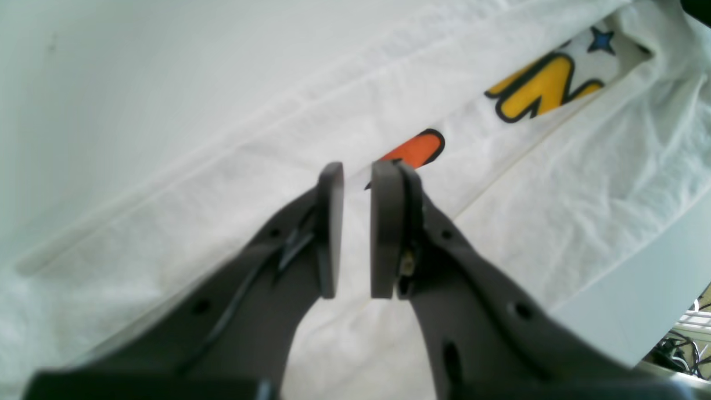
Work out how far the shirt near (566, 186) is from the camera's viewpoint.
8.4 inches
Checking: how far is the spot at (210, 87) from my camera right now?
7.9 inches
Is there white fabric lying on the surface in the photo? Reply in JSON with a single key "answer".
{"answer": "yes"}
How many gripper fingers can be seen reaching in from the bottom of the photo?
There are two gripper fingers.
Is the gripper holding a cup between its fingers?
No, it isn't.
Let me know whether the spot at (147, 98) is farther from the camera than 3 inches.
Yes
